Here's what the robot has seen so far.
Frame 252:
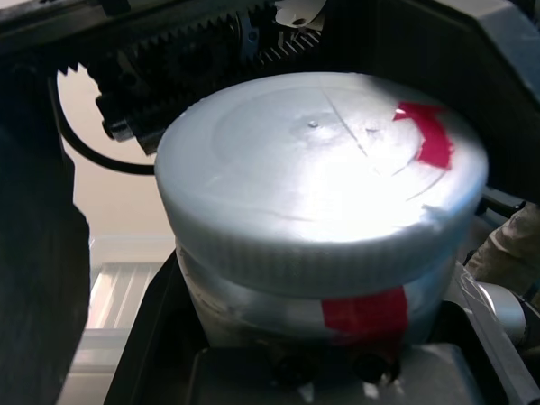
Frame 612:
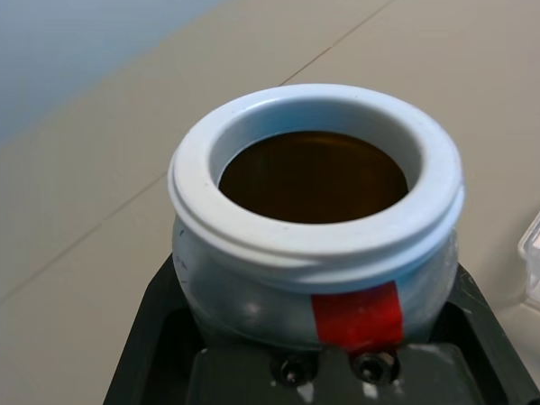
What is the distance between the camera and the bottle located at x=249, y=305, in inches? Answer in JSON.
{"answer_in": 2.6}
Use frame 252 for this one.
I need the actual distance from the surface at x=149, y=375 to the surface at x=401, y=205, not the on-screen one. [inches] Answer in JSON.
{"answer_in": 2.3}
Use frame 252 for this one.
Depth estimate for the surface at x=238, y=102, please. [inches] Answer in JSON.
{"answer_in": 3.2}
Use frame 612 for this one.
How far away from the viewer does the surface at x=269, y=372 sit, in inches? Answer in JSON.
{"answer_in": 2.4}
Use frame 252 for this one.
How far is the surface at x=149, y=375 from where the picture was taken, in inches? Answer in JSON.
{"answer_in": 2.8}
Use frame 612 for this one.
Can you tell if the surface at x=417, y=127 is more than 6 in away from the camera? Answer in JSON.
{"answer": false}
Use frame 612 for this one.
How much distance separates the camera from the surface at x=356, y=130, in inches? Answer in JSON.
{"answer_in": 3.4}
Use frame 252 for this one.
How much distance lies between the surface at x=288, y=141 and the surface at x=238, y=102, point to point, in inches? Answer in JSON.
{"answer_in": 0.7}
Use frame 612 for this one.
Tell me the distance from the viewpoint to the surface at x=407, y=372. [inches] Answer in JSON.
{"answer_in": 2.3}
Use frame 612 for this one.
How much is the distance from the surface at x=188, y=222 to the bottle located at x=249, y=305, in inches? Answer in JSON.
{"answer_in": 0.8}
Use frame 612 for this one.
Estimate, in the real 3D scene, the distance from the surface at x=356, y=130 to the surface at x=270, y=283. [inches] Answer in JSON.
{"answer_in": 1.8}
